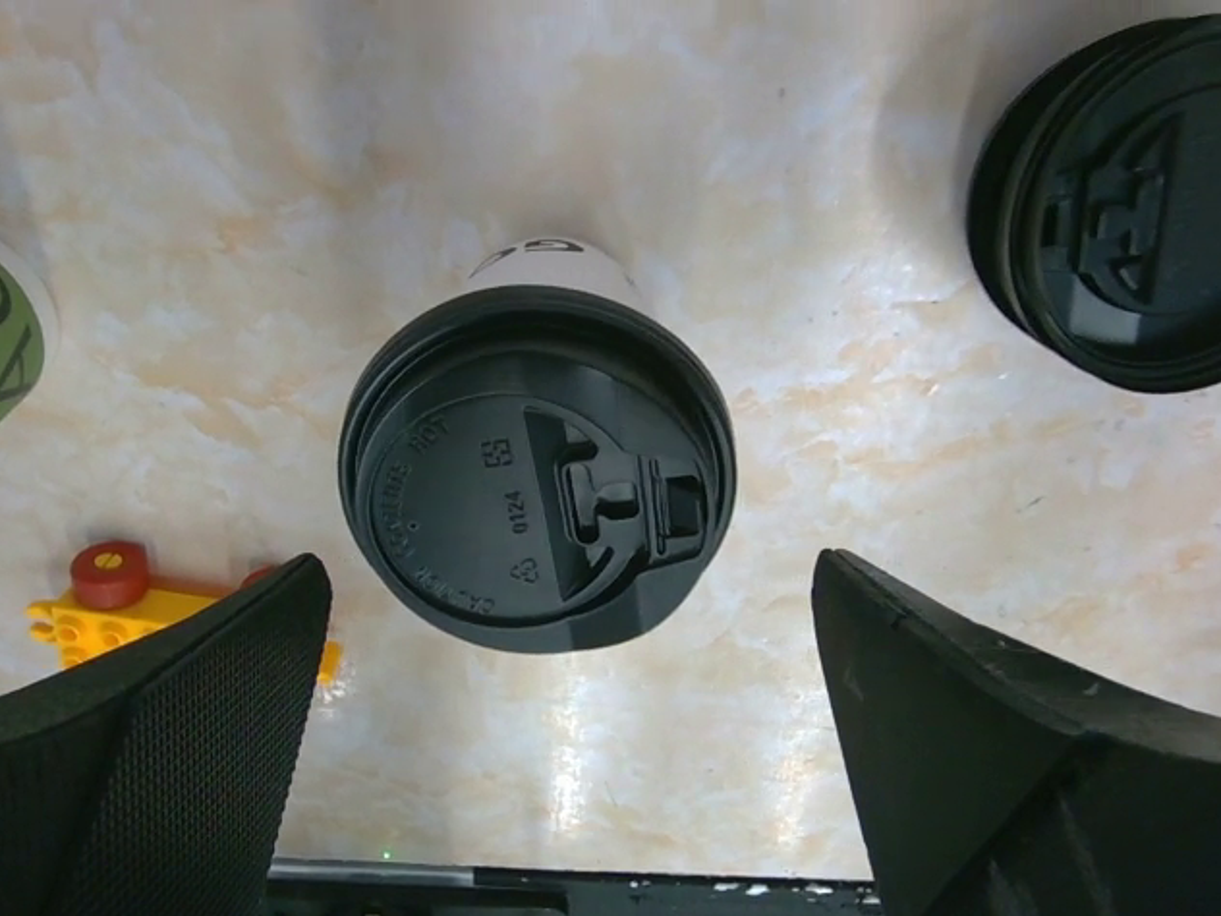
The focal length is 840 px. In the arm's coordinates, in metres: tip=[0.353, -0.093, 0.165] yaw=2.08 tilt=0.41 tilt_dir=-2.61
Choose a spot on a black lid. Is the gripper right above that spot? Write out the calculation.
Black lid: pixel (536, 439)
Spot straight below the gripper: (571, 490)
Gap right in the picture ≈ -0.007 m
Gap up in the picture ≈ 0.012 m
Picture right, in the arm's axes = (cos(yaw), sin(yaw)) = (cos(2.08), sin(2.08)) = (-0.487, 0.873)
Picture up, in the arm's axes = (-sin(yaw), cos(yaw)) = (-0.873, -0.487)
Move = gap right × picture right + gap up × picture up = -0.007 × (-0.487, 0.873) + 0.012 × (-0.873, -0.487) = (-0.007, -0.012) m
Goal = tip + move = (0.353, -0.093) + (-0.007, -0.012) = (0.346, -0.105) m
Length of the move = √((-0.007)² + (-0.012)²) = 0.014 m
Lined up (within 0.02 m)? 0.014 < 0.02, so yes
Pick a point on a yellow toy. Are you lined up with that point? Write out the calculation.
Yellow toy: pixel (120, 603)
Spot straight below the gripper: (571, 490)
Gap right in the picture ≈ -0.171 m
Gap up in the picture ≈ -0.106 m
Picture right, in the arm's axes = (cos(yaw), sin(yaw)) = (cos(2.08), sin(2.08)) = (-0.487, 0.873)
Picture up, in the arm's axes = (-sin(yaw), cos(yaw)) = (-0.873, -0.487)
Move = gap right × picture right + gap up × picture up = -0.171 × (-0.487, 0.873) + (-0.106) × (-0.873, -0.487) = (0.176, -0.098) m
Goal = tip + move = (0.353, -0.093) + (0.176, -0.098) = (0.529, -0.191) m
Length of the move = √(0.176² + (-0.098)²) = 0.201 m
Lined up (within 0.02 m)? 0.201 ≥ 0.02, so no
